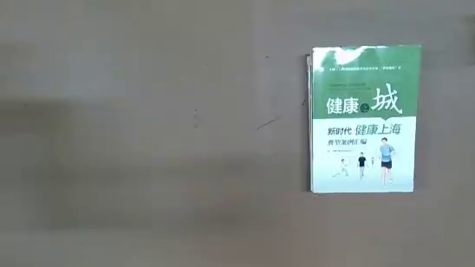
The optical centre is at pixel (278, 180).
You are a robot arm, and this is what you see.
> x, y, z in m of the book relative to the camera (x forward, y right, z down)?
(0.547, 0.137, -0.150)
